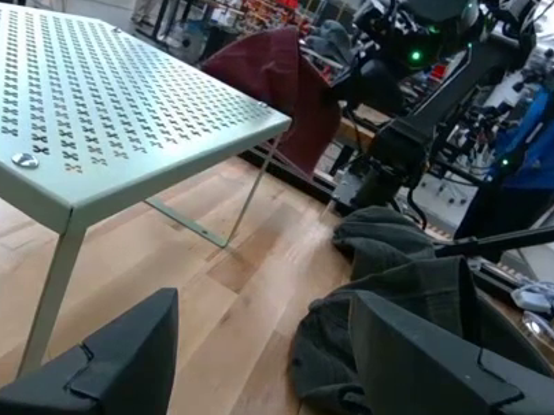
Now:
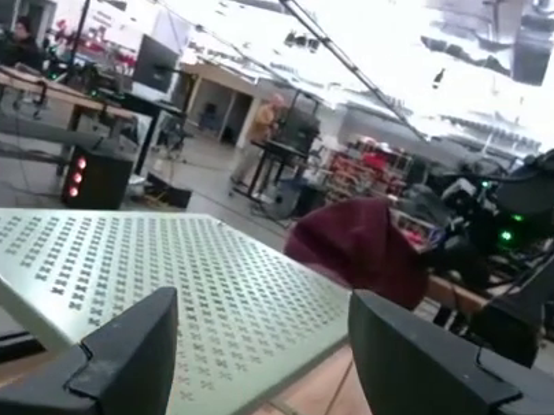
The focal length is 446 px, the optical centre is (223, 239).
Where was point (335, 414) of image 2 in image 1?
[242, 230]
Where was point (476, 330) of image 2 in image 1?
[373, 154]
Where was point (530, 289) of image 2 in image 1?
[426, 110]
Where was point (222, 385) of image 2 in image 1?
[117, 162]
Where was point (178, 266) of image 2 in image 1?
[64, 62]
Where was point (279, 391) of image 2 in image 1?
[180, 177]
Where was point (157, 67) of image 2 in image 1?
out of view
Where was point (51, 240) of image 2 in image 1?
out of view
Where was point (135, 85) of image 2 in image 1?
out of view
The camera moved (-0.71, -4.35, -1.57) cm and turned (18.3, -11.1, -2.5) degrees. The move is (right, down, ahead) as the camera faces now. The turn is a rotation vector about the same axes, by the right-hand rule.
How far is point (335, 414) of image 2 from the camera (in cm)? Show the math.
Match in image 1: (242, 230)
Lens distortion: small
Without the rotation = (242, 230) rotated by (-18.3, 11.1, 2.5) degrees = (331, 382)
Disparity in y = 382 − 414 = -32 px
Pixels from centre = 382 − 239 = 143 px
Depth = (focal length × move down − pixels from centre × move ahead) / disparity = (446 × (-4.35) − 143 × (-1.57)) / (-32) = (-1940.1 − (-224.51)) / (-32) = -1715.59 / (-32) = 53.6 cm
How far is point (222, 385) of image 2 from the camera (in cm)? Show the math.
Match in image 1: (117, 162)
Lens distortion: small
Without the rotation = (117, 162) rotated by (-18.3, 11.1, 2.5) degrees = (207, 304)
Disparity in y = 304 − 385 = -81 px
Pixels from centre = 304 − 239 = 65 px
Depth = (focal length × move down − pixels from centre × move ahead) / disparity = (446 × (-4.35) − 65 × (-1.57)) / (-81) = (-1940.1 − (-102.05)) / (-81) = -1838.05 / (-81) = 22.7 cm
